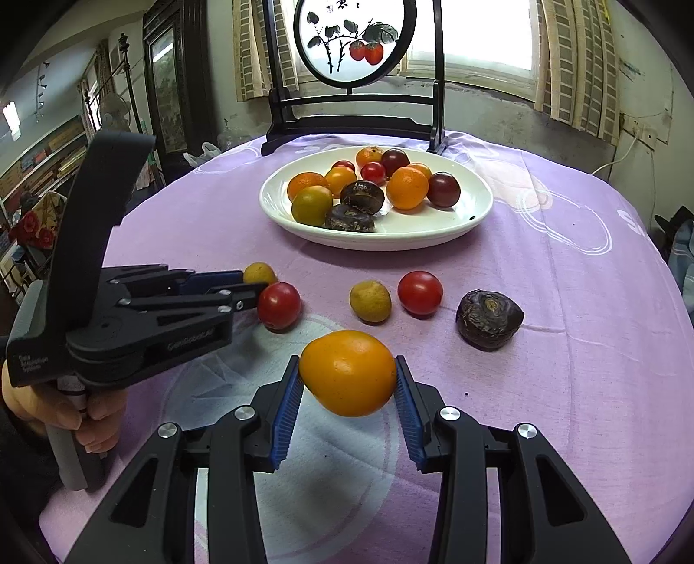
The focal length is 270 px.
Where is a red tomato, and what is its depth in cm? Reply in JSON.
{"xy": [420, 290], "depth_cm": 17.0}
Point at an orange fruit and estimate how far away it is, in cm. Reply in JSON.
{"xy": [348, 368], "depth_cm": 9.6}
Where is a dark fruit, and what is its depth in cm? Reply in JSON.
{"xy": [444, 188], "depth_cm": 24.7}
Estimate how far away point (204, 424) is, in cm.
13.4
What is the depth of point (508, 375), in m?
0.143
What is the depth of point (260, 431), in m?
0.070
